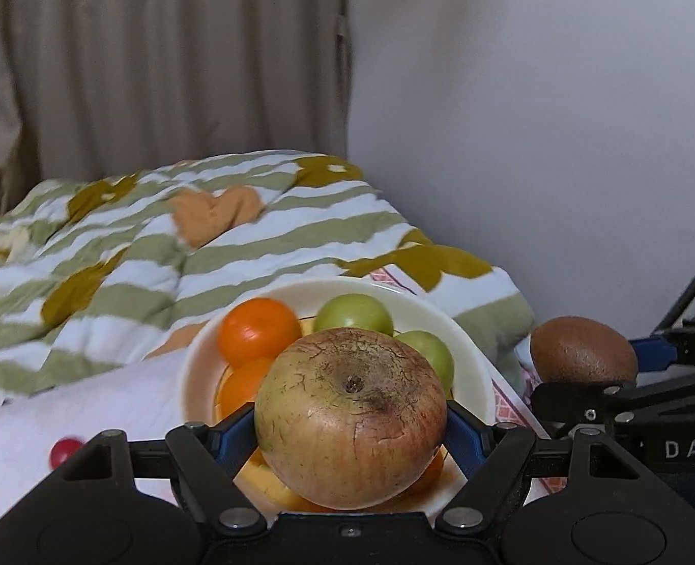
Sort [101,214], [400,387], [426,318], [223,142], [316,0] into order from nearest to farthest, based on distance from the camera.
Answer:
[400,387], [426,318], [101,214], [316,0], [223,142]

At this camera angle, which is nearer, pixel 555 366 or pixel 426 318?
pixel 555 366

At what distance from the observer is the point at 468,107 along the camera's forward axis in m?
0.761

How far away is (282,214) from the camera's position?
32.18 inches

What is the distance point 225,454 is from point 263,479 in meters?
0.110

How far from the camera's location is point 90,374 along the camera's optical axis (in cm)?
43.0

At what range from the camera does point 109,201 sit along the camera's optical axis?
893mm

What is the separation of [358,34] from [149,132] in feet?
2.483

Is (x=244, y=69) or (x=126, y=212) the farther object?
(x=244, y=69)

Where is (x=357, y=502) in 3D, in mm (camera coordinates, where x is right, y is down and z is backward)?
(3, 70, -108)

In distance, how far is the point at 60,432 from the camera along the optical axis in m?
0.202

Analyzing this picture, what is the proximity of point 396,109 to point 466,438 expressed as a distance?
1047 mm

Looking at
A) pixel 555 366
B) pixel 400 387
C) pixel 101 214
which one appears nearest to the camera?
pixel 400 387

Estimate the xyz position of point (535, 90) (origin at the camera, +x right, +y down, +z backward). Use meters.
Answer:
(0.350, -0.374, -0.592)

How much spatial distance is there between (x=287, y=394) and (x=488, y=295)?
439mm

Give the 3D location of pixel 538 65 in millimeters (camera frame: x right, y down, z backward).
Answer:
(351, -418, -563)

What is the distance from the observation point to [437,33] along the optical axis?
2.485 ft

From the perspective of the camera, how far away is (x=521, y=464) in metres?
0.075

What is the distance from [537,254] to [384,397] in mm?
708

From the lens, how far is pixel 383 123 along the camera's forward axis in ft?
3.513

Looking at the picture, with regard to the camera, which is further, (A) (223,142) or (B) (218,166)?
(A) (223,142)

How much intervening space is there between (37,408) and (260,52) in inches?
50.17

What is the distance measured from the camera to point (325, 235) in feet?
2.473
